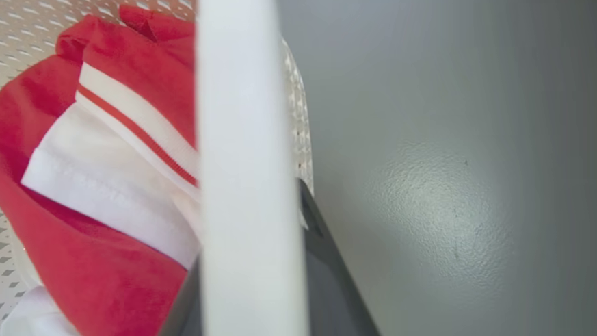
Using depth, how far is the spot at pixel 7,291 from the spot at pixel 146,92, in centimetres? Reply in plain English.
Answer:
A string stretched from the spot at pixel 7,291 to the spot at pixel 146,92 would measure 21.0 centimetres.
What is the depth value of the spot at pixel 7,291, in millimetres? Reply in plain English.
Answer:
The depth of the spot at pixel 7,291 is 221 millimetres.
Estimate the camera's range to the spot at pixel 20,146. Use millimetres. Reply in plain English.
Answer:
The z-distance from the camera to the spot at pixel 20,146 is 156 millimetres.
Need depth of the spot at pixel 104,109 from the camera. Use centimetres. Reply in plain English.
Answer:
From the lens, the spot at pixel 104,109 is about 14.5 centimetres away.
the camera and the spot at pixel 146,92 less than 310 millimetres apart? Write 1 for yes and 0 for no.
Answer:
1
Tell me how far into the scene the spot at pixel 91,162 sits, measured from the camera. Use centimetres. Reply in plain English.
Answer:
From the lens, the spot at pixel 91,162 is about 14.4 centimetres away.
